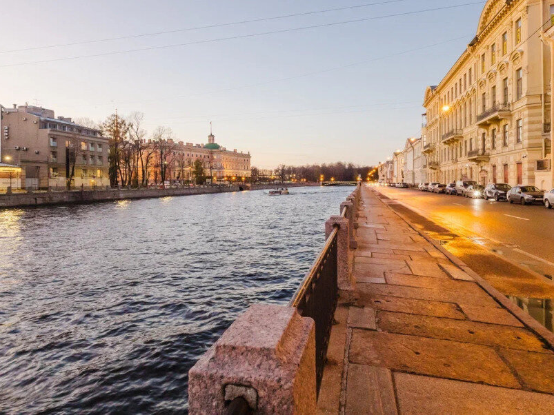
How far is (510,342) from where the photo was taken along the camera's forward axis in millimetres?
4215

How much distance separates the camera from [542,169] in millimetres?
32777

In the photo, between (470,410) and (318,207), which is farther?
(318,207)

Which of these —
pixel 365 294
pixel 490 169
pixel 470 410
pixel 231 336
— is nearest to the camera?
pixel 231 336

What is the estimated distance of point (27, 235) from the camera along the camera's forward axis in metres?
20.1

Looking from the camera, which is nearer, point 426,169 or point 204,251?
point 204,251

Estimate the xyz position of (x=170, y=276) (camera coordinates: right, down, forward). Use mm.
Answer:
(-3326, 2173, 11650)

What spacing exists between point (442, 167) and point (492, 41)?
86.9ft

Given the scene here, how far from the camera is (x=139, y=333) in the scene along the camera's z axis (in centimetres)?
743

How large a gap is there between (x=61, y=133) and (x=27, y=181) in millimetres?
11487

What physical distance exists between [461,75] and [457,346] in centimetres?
5985

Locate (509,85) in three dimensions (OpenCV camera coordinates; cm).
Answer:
(2349, -1230, 3750)

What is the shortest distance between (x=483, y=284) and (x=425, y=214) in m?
15.3

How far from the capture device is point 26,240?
60.1 ft

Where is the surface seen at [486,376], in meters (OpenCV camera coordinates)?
(1.99, 1.60, 3.51)

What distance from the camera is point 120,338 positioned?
723 centimetres

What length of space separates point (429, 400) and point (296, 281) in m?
7.91

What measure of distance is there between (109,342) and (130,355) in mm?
825

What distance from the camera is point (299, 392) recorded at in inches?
63.6

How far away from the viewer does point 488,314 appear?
16.6 feet

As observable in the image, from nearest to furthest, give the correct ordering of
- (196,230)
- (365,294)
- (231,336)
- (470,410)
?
(231,336), (470,410), (365,294), (196,230)

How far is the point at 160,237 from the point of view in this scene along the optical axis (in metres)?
20.0

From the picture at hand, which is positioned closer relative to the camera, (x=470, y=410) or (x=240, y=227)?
(x=470, y=410)
